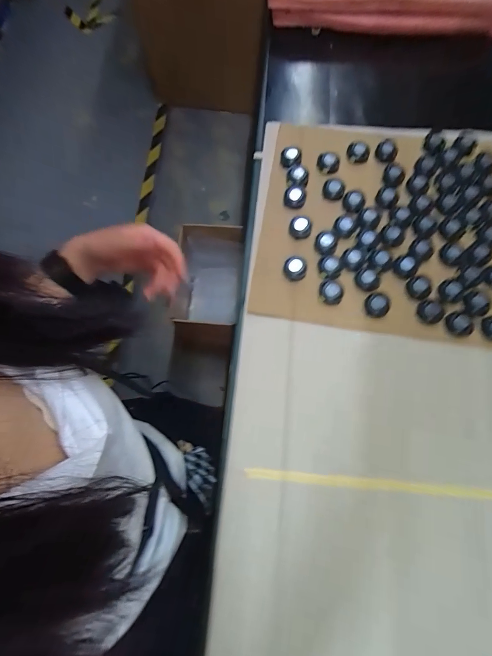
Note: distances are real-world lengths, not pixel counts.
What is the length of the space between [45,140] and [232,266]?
73.48 inches

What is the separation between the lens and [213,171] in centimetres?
134.9

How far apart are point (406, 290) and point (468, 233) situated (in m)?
0.116

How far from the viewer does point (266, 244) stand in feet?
1.468

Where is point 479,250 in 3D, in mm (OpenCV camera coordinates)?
(288, -95, 402)

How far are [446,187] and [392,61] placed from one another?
0.811ft

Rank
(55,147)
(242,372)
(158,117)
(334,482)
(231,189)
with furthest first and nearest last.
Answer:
(55,147), (158,117), (231,189), (242,372), (334,482)

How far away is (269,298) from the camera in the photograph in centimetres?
40.4

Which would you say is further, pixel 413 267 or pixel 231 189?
pixel 231 189

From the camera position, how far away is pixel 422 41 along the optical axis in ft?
1.711

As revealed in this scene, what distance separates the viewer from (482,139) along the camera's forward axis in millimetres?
456

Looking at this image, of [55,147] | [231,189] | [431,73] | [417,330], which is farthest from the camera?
[55,147]

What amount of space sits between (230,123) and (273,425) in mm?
1368

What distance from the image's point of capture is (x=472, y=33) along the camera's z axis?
0.512 meters

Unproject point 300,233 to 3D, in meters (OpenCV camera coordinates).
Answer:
(0.070, -0.119, 0.418)

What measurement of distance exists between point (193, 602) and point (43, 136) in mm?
2520

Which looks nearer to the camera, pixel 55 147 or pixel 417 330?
pixel 417 330

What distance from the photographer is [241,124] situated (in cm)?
136.2

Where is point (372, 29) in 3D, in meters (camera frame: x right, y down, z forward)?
(0.205, -0.480, 0.537)

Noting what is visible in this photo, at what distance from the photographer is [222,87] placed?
1.735 metres

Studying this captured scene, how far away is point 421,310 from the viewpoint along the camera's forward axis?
0.382 m

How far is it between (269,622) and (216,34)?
1964mm
